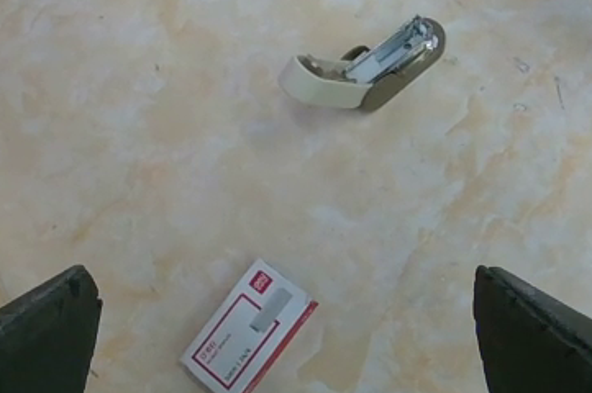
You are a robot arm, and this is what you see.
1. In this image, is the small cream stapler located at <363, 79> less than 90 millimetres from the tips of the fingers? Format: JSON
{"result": false}
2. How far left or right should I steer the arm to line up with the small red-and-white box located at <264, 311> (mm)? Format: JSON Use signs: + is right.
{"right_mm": -11}
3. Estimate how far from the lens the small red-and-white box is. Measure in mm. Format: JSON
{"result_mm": 329}
